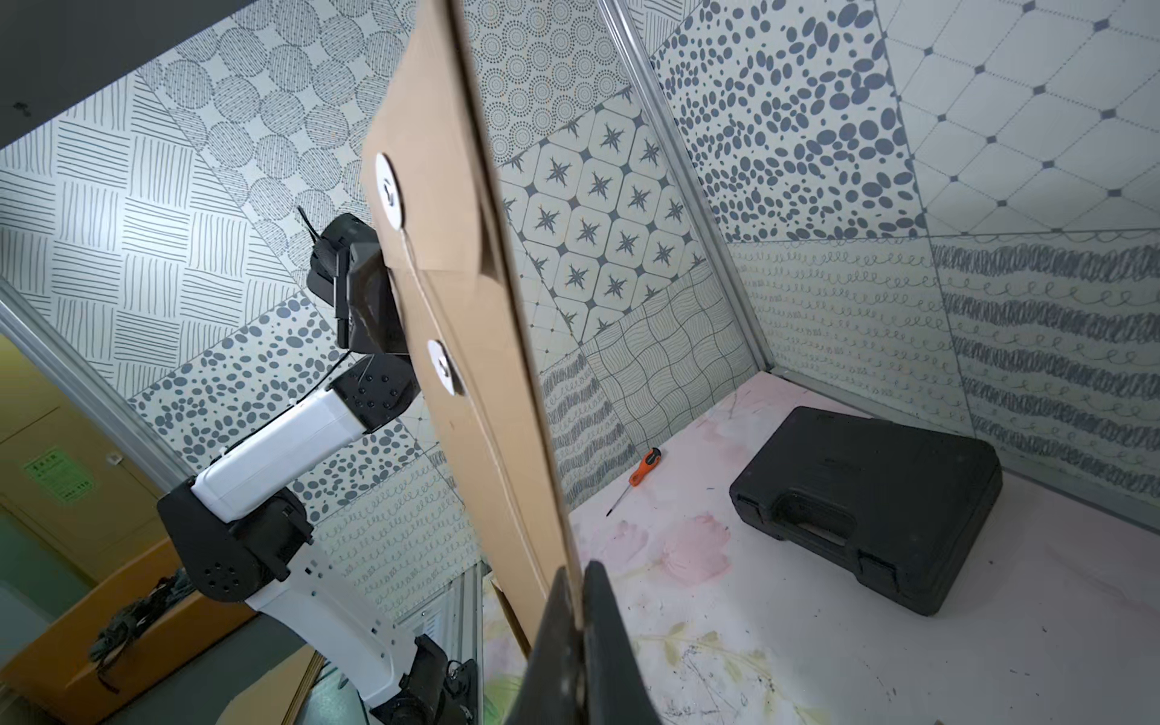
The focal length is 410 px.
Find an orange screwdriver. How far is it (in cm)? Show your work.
Pixel: (650, 459)
Edges: (606, 514), (659, 450)
Size in the image = √((659 − 606)² + (514 − 450)²) = 83 px
Real size ≈ 15.4 cm
Distance = focal length × real size ÷ size in the image = 410 × 15.4 ÷ 83 = 76.1 cm
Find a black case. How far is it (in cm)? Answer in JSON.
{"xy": [879, 494], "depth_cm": 45.4}
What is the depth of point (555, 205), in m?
0.739
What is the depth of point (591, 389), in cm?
82.9
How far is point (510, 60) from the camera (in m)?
0.674
